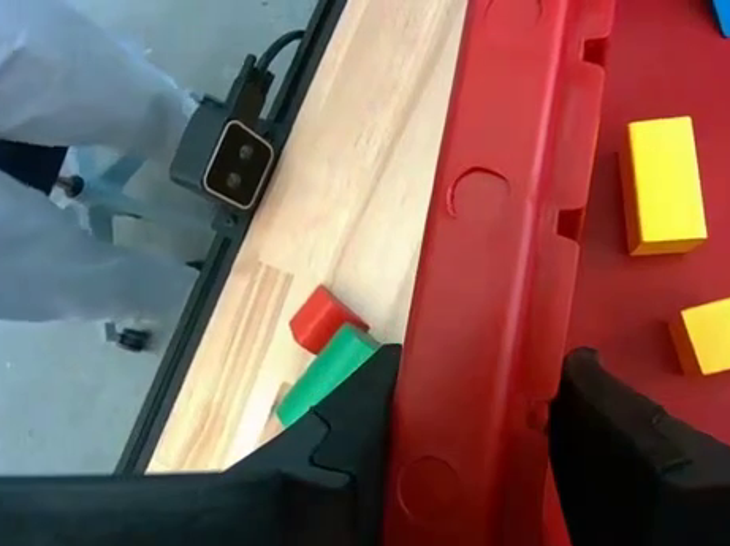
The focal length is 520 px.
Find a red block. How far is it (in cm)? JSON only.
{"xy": [320, 317], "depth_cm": 28.1}
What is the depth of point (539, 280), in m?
0.083
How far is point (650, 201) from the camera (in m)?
0.236
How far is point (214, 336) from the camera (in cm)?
32.2
